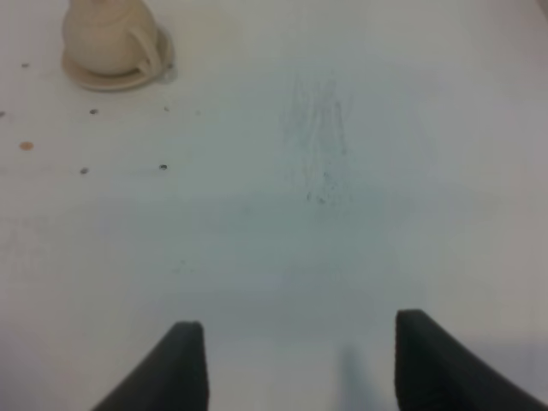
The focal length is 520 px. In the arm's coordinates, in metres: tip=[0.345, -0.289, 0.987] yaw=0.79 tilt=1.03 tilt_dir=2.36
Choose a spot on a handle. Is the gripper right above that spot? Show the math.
Handle: at (151, 66)
Going straight down, the gripper lands: below the image
Gap right in the image ≈ -0.111 m
Gap up in the image ≈ 0.359 m
Image right, in the arm's axes = (cos(yaw), sin(yaw)) = (cos(0.79), sin(0.79)) = (0.704, 0.710)
Image up, in the arm's axes = (-sin(yaw), cos(yaw)) = (-0.710, 0.704)
Move = gap right · image right + gap up · image up = -0.111 · (0.704, 0.710) + 0.359 · (-0.710, 0.704) = (-0.333, 0.174) m
New position = tip + move = (0.345, -0.289) + (-0.333, 0.174) = (0.012, -0.115) m
Length of the move = √((-0.333)² + 0.174²) = 0.376 m
Lined up (within 0.02 m)? 0.376 ≥ 0.02, so no
